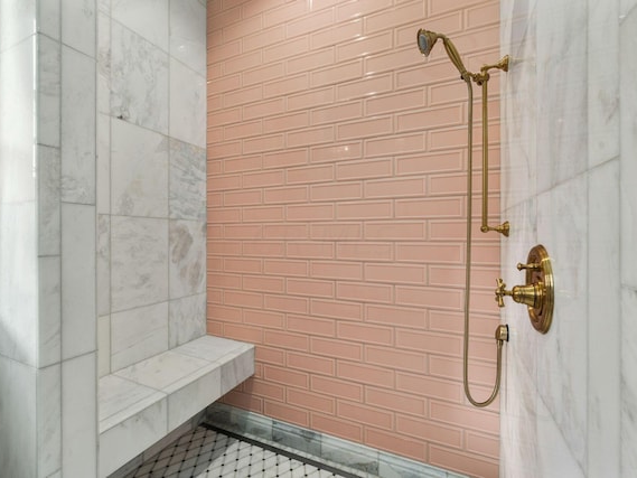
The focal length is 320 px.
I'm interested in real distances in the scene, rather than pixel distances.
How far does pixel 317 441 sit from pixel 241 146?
1651 mm

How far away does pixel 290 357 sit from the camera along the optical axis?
1.71 m

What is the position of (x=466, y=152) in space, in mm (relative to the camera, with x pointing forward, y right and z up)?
(1320, 615, 358)

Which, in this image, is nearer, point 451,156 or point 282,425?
point 451,156

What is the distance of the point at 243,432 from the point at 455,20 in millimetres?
2319

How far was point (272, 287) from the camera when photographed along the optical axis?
1767 mm

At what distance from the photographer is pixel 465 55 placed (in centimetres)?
132

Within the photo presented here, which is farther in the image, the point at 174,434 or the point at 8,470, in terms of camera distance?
the point at 174,434

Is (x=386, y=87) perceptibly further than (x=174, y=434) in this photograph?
No

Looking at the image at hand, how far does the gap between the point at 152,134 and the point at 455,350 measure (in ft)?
5.95

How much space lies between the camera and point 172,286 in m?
1.80

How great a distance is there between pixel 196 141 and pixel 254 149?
1.33 ft

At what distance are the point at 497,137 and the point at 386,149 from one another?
1.48 ft

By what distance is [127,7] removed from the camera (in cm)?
159

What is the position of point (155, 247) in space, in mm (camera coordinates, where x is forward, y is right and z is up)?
(1707, -865, -48)

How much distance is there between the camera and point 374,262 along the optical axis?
4.94 feet

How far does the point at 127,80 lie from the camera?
5.22 feet

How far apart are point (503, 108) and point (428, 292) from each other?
0.78 metres

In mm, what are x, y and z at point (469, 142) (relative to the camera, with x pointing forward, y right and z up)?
(1161, 553, 352)

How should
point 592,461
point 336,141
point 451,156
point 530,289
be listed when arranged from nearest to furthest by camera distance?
point 592,461, point 530,289, point 451,156, point 336,141

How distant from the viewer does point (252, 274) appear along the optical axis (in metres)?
1.84

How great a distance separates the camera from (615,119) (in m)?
0.36

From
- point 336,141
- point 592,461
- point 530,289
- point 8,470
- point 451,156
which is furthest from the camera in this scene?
point 336,141
